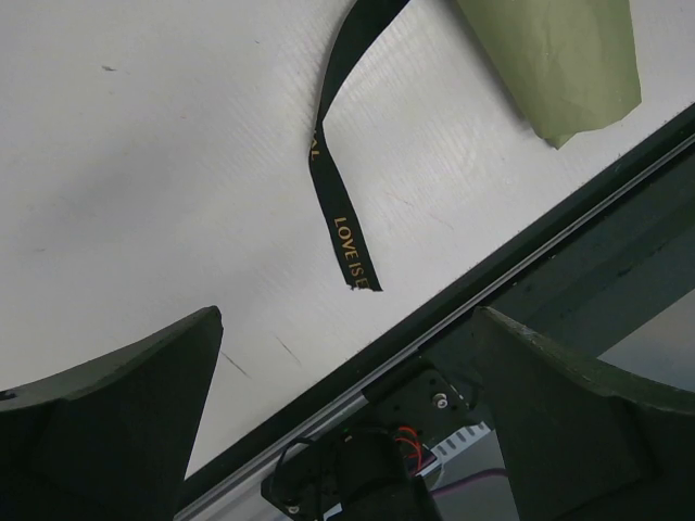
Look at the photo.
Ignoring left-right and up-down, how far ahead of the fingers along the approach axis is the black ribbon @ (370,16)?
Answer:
about 21.2 centimeters
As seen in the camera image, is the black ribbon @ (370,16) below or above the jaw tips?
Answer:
above
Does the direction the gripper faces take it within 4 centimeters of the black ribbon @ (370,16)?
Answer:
yes
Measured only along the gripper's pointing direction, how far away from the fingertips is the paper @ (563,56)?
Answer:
about 19.3 centimeters
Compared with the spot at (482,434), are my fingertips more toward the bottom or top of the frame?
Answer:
top
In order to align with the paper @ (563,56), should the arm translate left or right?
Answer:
right
